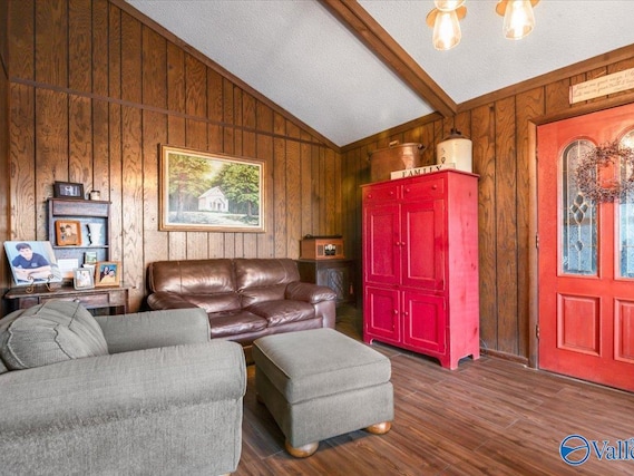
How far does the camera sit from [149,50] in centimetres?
349

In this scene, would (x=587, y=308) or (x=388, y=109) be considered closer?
(x=587, y=308)

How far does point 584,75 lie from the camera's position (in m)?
2.57

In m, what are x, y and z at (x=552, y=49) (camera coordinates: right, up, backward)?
(1.77, 1.42, -2.53)

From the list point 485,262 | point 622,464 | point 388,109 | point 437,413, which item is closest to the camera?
point 622,464

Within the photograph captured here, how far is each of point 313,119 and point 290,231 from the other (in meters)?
1.50

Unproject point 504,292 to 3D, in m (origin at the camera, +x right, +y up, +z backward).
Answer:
(1.71, -0.50, -3.07)

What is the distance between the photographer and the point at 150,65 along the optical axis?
3.49 metres

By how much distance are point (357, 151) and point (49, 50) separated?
3.41m

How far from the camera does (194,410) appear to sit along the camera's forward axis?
1329mm

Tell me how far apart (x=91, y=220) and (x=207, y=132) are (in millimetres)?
1503

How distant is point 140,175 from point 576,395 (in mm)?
4168

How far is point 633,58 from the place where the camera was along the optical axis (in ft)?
7.76

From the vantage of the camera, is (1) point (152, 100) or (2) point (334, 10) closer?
(2) point (334, 10)

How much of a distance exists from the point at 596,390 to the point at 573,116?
209 centimetres

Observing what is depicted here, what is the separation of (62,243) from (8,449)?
233cm

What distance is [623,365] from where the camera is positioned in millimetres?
2431

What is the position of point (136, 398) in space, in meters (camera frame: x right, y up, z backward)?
(-0.65, -0.57, -1.21)

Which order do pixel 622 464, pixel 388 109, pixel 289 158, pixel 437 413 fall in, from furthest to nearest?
pixel 289 158
pixel 388 109
pixel 437 413
pixel 622 464

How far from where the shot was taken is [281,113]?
172 inches

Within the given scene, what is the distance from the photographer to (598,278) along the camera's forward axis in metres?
2.56

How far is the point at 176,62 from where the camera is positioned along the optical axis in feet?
11.9

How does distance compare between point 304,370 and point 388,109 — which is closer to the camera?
point 304,370
